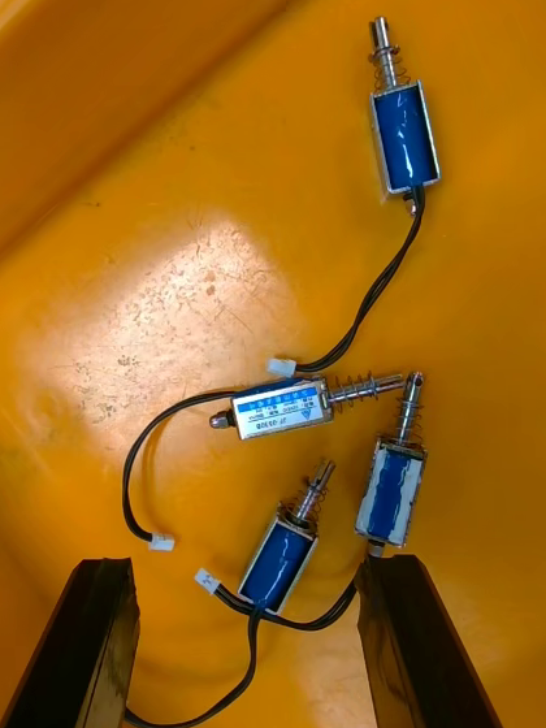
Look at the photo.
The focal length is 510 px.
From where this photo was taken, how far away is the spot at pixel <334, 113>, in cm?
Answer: 15.8 centimeters
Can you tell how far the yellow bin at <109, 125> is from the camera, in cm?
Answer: 15.1 centimeters
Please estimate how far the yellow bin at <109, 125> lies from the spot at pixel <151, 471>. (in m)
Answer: 0.115 meters
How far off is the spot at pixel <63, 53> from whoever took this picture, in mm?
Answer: 116 millimeters
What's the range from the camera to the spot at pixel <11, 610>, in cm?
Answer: 18.2 centimeters
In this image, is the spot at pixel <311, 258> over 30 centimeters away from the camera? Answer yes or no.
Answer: no
